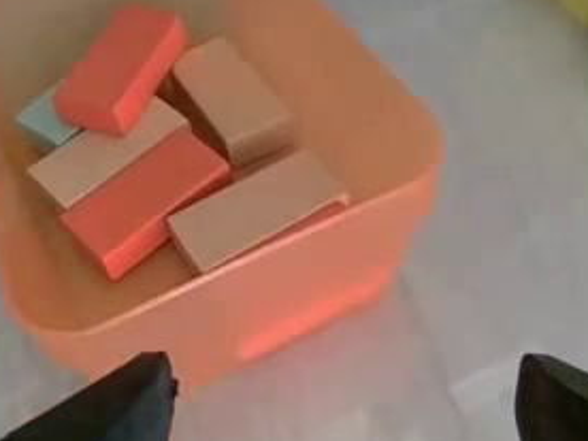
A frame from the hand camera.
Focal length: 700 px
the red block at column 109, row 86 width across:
32 millimeters
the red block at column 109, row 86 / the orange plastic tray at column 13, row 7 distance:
54 millimeters
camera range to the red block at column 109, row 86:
269 millimeters
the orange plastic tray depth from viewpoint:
277 millimeters
